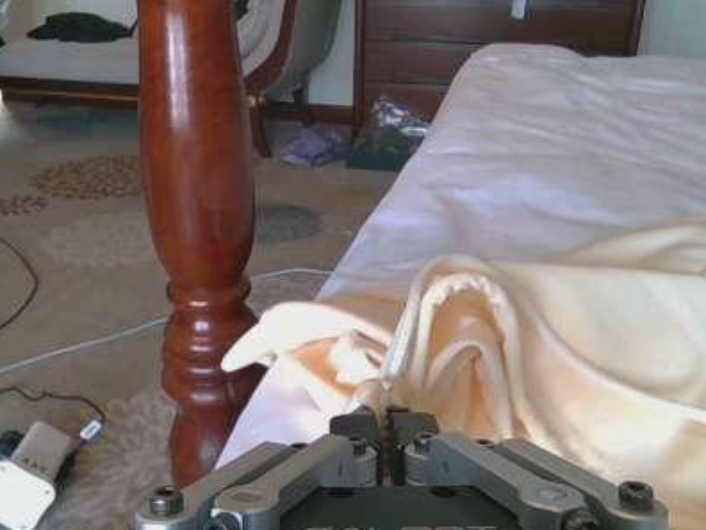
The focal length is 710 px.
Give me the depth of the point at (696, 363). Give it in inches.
10.6 in.
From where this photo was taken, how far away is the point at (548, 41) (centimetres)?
287.1 cm.
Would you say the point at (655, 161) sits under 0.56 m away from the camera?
No.
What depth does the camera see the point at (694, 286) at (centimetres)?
27.6 cm.
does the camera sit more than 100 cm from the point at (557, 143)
No.
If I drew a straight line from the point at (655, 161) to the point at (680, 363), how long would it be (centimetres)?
54.7 cm.
